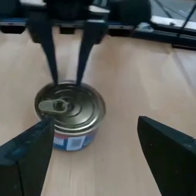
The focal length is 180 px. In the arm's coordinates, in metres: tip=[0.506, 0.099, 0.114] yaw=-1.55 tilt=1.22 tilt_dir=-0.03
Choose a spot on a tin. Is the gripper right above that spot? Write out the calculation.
Tin: at (70, 115)
Going straight down, the gripper lands at: (75, 194)
Offset right in the image ~ -0.012 m
Offset up in the image ~ 0.062 m
Image right, in the arm's axes = (cos(yaw), sin(yaw)) = (cos(-1.55), sin(-1.55)) = (0.021, -1.000)
Image up, in the arm's axes = (-sin(yaw), cos(yaw)) = (1.000, 0.021)
Move = offset right * image right + offset up * image up = -0.012 * (0.021, -1.000) + 0.062 * (1.000, 0.021) = (0.062, 0.013) m
Goal = tip + move = (0.506, 0.099) + (0.062, 0.013) = (0.568, 0.112) m
Length of the move = sqrt(0.062**2 + 0.013**2) = 0.063 m
Lined up (within 0.02 m)? 0.063 >= 0.02, so no
